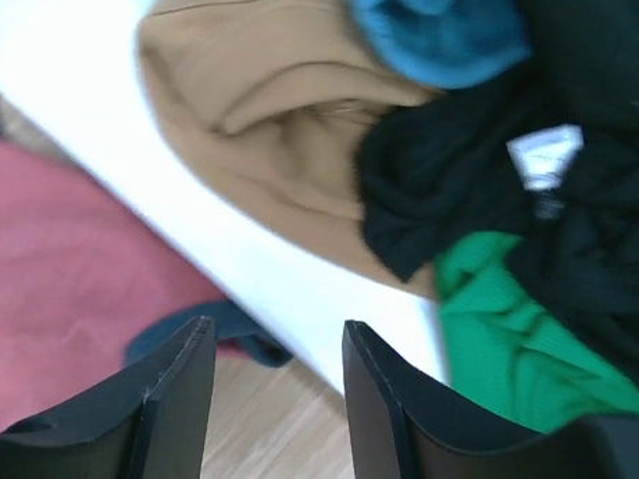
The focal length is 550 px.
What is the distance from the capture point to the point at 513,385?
0.691ft

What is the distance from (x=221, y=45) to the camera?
20.3cm

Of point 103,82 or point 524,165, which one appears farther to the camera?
point 103,82

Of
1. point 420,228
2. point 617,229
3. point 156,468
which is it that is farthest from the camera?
point 420,228

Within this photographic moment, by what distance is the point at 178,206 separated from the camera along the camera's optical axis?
0.23m

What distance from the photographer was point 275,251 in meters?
0.22

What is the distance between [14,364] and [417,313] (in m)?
0.19

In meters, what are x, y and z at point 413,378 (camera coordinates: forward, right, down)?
(0.100, 0.017, 0.026)

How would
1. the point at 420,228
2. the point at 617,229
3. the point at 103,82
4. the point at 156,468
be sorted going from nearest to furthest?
the point at 156,468 → the point at 617,229 → the point at 420,228 → the point at 103,82

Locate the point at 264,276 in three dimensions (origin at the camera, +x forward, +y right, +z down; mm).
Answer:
(221, -23, 15)

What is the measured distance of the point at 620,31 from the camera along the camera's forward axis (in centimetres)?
15.9

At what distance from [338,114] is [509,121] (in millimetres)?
64

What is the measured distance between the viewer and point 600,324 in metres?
0.19

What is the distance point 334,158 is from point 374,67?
0.04 meters

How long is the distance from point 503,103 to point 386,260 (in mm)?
71

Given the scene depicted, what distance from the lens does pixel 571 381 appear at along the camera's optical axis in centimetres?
20.7

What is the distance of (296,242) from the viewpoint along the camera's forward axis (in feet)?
0.71

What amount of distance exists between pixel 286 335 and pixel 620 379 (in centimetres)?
12.4

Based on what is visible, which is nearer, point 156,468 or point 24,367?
point 156,468

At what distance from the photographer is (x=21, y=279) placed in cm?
25.5

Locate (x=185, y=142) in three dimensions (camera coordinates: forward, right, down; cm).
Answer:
(21.3, -5.3, -3.8)

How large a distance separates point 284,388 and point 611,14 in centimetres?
19.0

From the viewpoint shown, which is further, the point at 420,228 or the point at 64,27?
the point at 64,27
